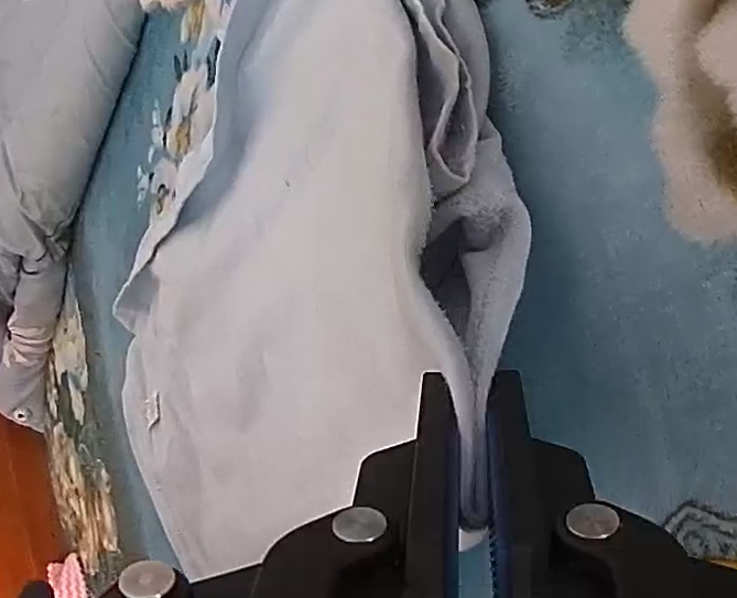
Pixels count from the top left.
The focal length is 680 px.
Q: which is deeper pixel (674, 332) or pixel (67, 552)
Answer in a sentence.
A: It would be pixel (67, 552).
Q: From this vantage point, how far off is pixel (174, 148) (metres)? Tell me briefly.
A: Roughly 0.404 m.
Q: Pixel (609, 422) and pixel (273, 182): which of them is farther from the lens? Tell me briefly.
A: Looks like pixel (273, 182).
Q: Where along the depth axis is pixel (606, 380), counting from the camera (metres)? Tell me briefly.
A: 0.150 m from the camera.
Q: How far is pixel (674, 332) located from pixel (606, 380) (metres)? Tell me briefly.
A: About 0.022 m apart.
